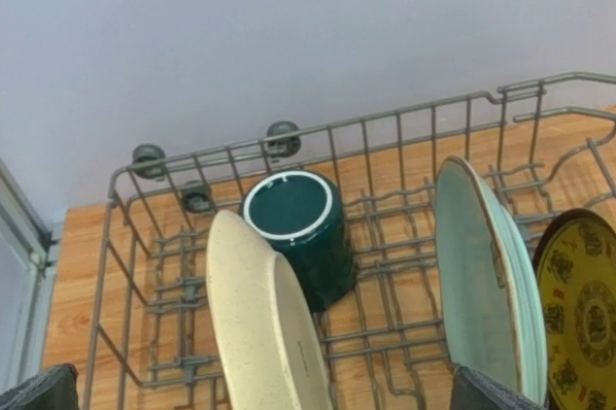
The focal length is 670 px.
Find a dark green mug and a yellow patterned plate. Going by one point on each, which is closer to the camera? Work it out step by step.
Dark green mug: pixel (292, 201), depth ≈ 51.8 cm
Yellow patterned plate: pixel (589, 273), depth ≈ 42.3 cm
Compare the depths: 42.3 < 51.8
Closer to the camera: yellow patterned plate
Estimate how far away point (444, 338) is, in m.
0.521
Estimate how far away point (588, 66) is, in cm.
60.8
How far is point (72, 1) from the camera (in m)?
0.532
